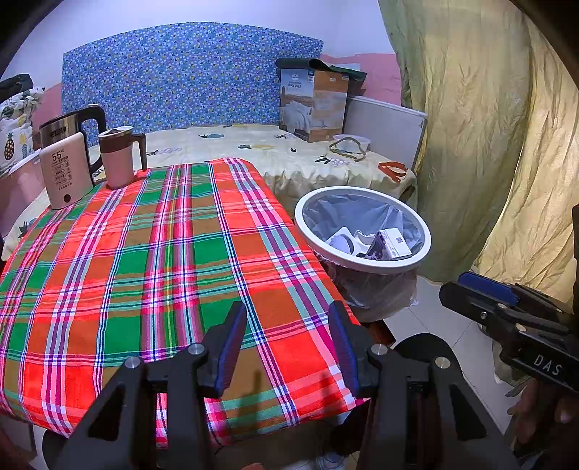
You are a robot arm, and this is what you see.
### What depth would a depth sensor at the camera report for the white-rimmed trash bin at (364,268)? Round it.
0.28 m.

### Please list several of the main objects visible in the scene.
Kettle, mug, plaid tablecloth, lined bin, cardboard box, curtain

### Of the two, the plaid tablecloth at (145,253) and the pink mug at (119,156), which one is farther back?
The pink mug.

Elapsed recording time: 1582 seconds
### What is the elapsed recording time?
1582 seconds

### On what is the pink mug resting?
On the plaid tablecloth

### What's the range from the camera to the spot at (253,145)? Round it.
1.04 m.

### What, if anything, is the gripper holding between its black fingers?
The gripper is not holding anything between its fingers.

